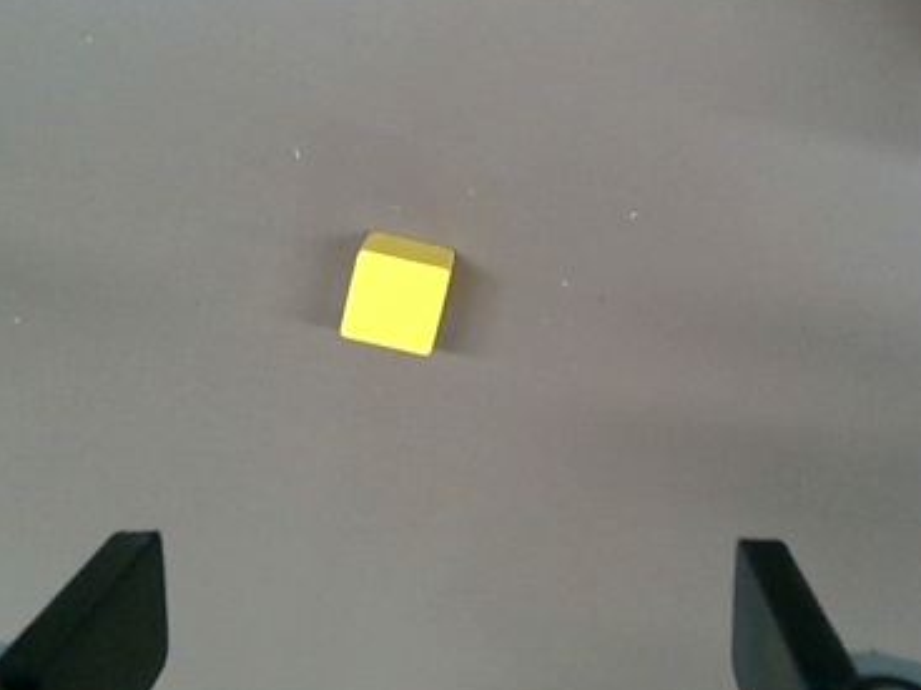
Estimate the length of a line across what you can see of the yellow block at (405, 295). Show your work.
Real span ≈ 5.3 cm
Edges: (348, 281), (446, 306)
Span in pixels = √((446 − 348)² + (306 − 281)²) = 101 px
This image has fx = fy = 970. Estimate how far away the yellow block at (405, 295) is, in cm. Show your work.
Depth = focal length × real span ÷ span in pixels = 970 × 5.3 ÷ 101 = 50.9 cm
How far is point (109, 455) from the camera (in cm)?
58.1
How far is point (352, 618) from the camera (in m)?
0.599
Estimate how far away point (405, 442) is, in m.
0.578
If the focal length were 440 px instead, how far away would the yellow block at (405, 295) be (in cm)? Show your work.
Depth = focal length × real span ÷ span in pixels = 440 × 5.3 ÷ 101 = 23.1 cm
